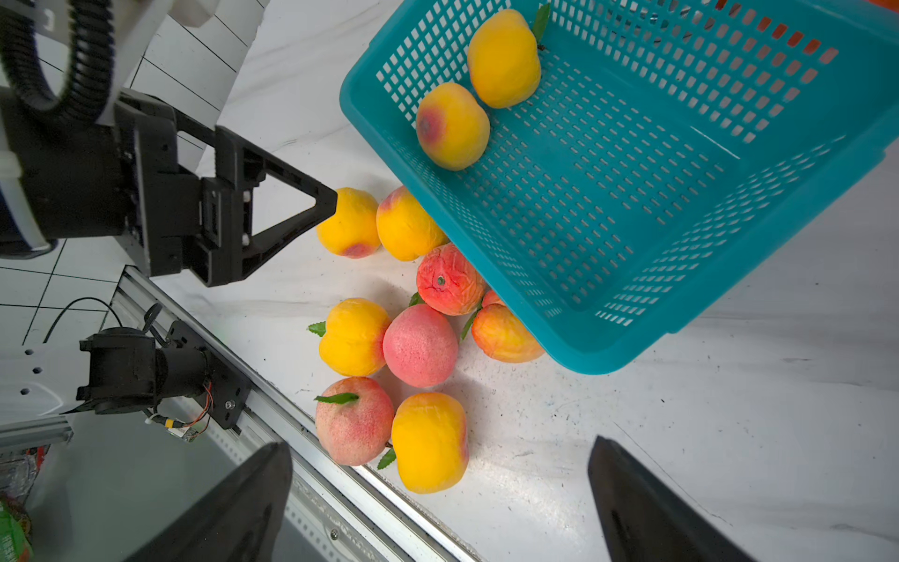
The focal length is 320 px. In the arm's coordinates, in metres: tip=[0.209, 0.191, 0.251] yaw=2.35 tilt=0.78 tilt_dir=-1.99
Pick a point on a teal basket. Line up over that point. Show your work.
Teal basket: at (707, 118)
Going straight down, the gripper lands at: (522, 396)
Offset right in the image ≈ 0.176 m
Offset up in the image ≈ 0.227 m
Image right, in the arm's axes = (cos(yaw), sin(yaw)) = (cos(2.35), sin(2.35)) = (-0.703, 0.711)
Image up, in the arm's axes = (-sin(yaw), cos(yaw)) = (-0.711, -0.703)
Move = offset right × image right + offset up × image up = 0.176 × (-0.703, 0.711) + 0.227 × (-0.711, -0.703) = (-0.285, -0.034) m
Target = tip + move = (0.209, 0.191) + (-0.285, -0.034) = (-0.076, 0.157) m
Length of the move = √((-0.285)² + (-0.034)²) = 0.287 m
Lined up before moving (within 0.02 m)? 0.287 ≥ 0.02, so no
